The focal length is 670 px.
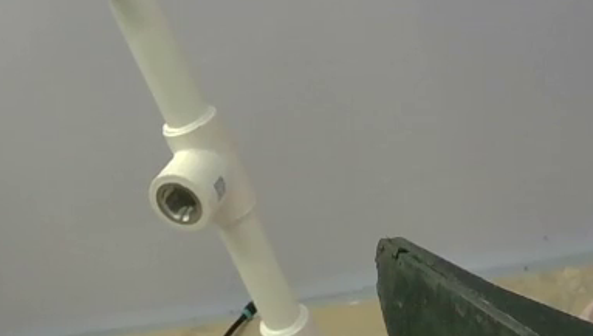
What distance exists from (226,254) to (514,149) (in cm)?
32.0

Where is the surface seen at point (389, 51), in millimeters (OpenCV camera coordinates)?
(81, -105, 623)

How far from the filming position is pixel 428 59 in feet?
2.038

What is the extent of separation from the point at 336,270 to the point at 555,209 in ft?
0.734

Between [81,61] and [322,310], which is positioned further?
[322,310]

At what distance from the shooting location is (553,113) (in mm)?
633

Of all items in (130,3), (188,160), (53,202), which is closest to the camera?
(130,3)

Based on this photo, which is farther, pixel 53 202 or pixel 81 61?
pixel 53 202

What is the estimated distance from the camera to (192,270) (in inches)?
30.92

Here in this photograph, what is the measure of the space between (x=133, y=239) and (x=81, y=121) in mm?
158

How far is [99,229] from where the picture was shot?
2.552 ft

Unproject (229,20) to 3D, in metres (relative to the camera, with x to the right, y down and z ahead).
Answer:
(-0.064, -0.139, 0.626)

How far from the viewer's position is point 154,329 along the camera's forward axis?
782 millimetres

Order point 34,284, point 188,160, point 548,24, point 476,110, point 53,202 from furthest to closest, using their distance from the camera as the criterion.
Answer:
point 34,284, point 53,202, point 476,110, point 548,24, point 188,160

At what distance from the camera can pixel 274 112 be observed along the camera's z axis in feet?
2.195

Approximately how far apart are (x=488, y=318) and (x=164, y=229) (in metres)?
0.688

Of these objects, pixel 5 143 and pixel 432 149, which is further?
pixel 5 143

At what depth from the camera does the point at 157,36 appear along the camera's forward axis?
34.1 cm

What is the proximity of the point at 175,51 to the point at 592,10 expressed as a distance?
0.385 metres

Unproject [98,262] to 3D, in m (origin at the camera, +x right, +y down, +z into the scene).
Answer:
(-0.243, 0.116, 0.803)

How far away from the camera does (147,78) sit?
0.351m

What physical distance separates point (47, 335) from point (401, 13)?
604 mm

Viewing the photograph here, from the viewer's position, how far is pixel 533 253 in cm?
70.5
